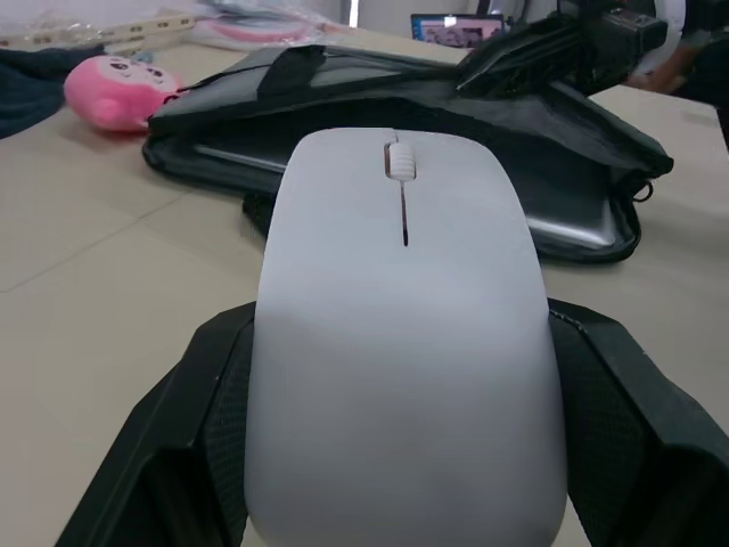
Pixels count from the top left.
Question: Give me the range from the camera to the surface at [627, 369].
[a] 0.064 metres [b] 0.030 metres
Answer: a

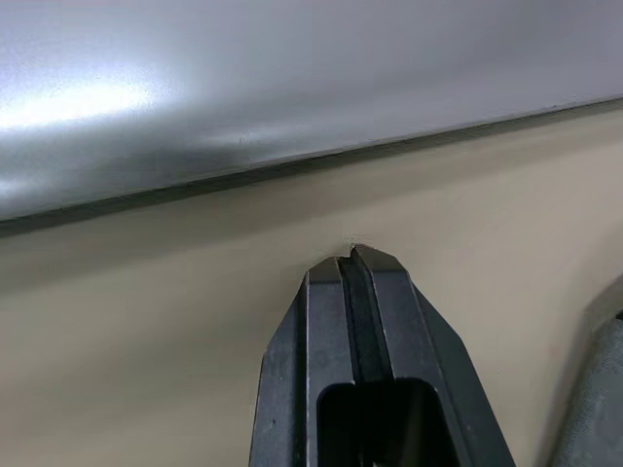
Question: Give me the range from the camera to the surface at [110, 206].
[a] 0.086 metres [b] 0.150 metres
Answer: a

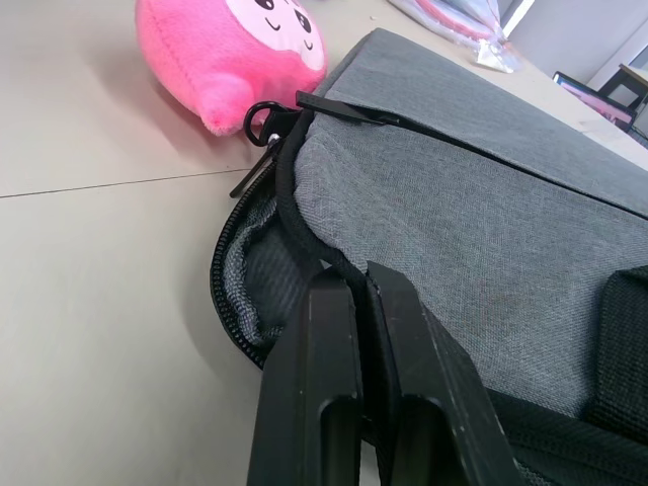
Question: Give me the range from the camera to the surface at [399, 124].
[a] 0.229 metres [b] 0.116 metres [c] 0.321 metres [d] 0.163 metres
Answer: d

